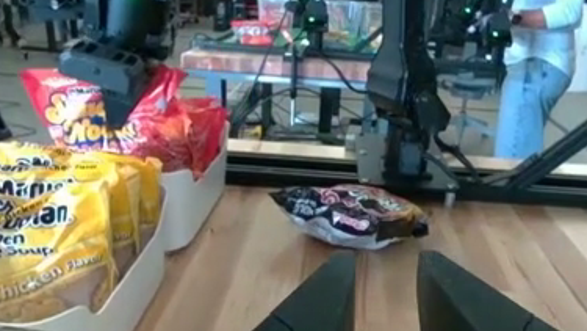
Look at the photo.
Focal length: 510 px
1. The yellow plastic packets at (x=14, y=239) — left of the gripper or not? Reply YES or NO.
YES
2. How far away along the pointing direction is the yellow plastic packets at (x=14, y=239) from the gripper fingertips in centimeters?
roughly 19.1 cm
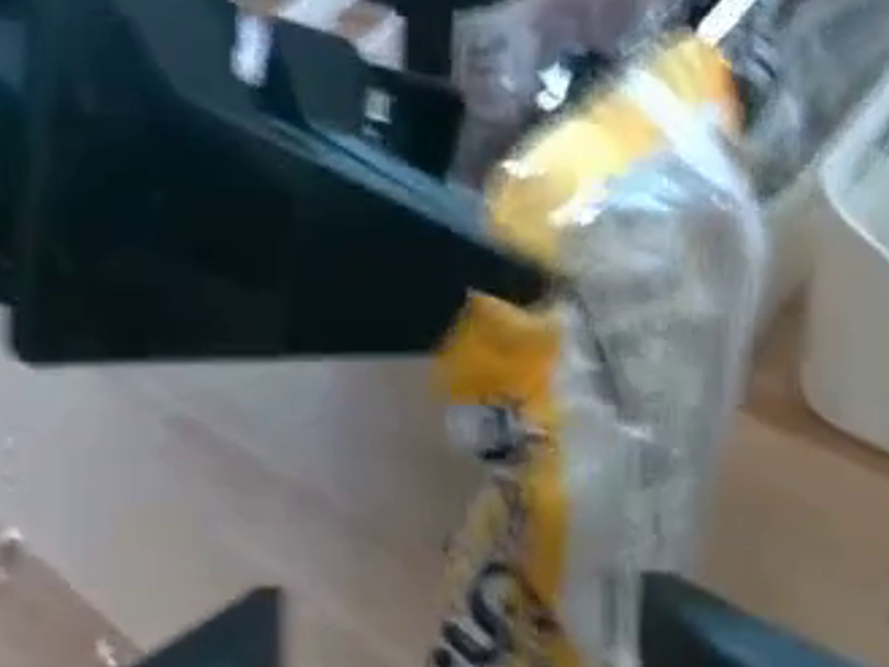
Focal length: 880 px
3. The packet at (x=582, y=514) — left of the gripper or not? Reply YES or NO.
NO
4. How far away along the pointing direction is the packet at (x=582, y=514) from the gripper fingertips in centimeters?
roughly 1.0 cm
